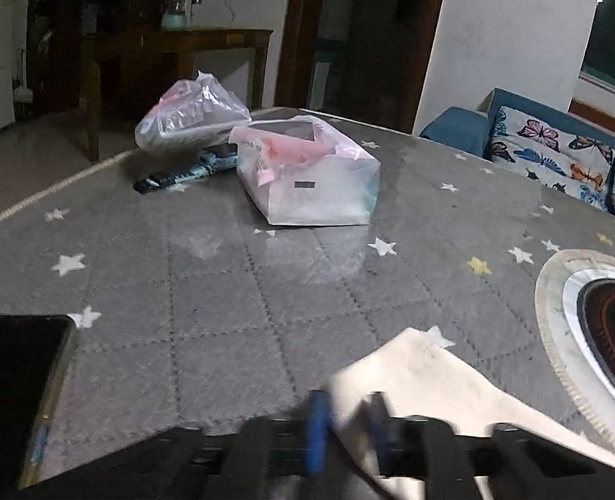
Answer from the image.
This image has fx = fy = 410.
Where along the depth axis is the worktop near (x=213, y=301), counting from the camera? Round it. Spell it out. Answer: twenty-three centimetres
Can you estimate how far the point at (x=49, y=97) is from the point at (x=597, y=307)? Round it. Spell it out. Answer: four hundred eighteen centimetres
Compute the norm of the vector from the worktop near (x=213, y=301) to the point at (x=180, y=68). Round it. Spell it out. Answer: one hundred eighty-six centimetres
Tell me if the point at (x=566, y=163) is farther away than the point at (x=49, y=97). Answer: no
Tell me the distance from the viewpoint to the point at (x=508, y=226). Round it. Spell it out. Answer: thirty-seven centimetres
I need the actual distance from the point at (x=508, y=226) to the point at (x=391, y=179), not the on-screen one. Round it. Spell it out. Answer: thirteen centimetres
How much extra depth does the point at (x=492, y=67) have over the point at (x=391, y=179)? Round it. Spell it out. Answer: one hundred thirty-seven centimetres
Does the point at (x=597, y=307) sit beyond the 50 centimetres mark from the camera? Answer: no
